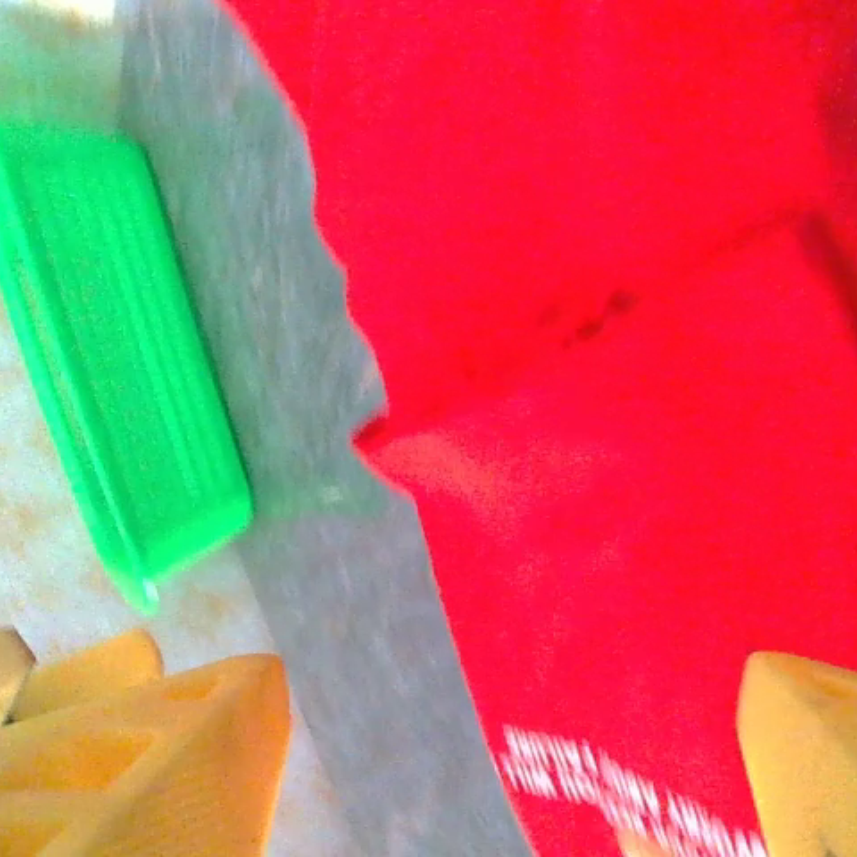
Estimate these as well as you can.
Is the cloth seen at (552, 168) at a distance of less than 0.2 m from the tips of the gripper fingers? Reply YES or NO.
YES
